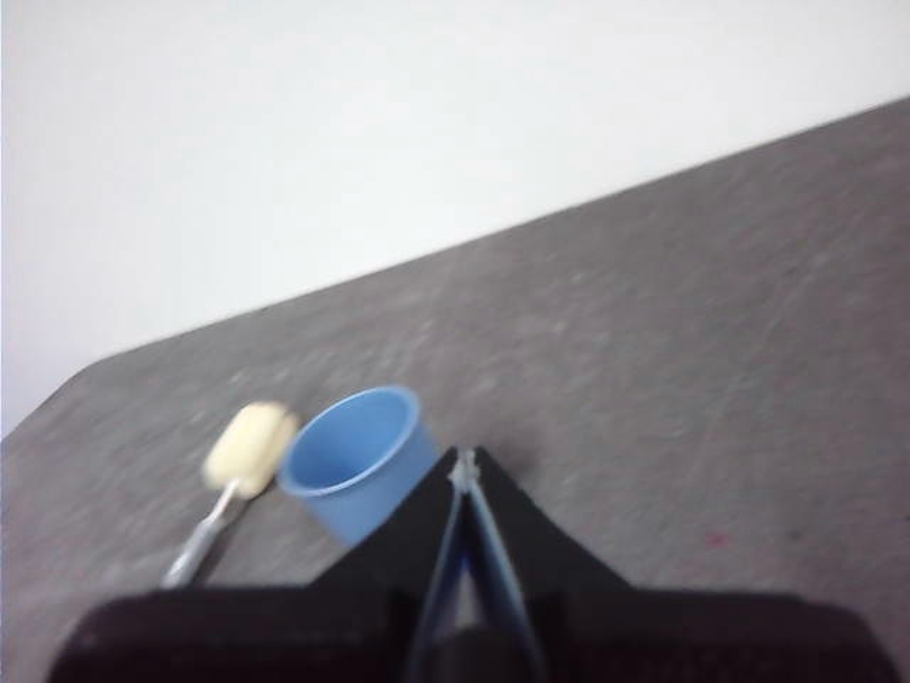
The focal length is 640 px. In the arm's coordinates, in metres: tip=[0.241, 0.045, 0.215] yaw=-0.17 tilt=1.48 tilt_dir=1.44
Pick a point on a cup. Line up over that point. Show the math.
Cup: pixel (364, 451)
Going straight down, the gripper lands: below the picture
Error right in the picture: about -0.106 m
Error up in the picture: about 0.200 m
Picture right, in the arm's axes = (cos(yaw), sin(yaw)) = (cos(-0.17), sin(-0.17)) = (0.986, -0.169)
Picture up, in the arm's axes = (-sin(yaw), cos(yaw)) = (0.169, 0.986)
Move = error right * picture right + error up * picture up = -0.106 * (0.986, -0.169) + 0.200 * (0.169, 0.986) = (-0.071, 0.215) m
Goal = tip + move = (0.241, 0.045) + (-0.071, 0.215) = (0.170, 0.260) m
Length of the move = sqrt((-0.071)^2 + 0.215^2) = 0.226 m
Lined up before moving (within 0.02 m)? 0.226 >= 0.02, so no
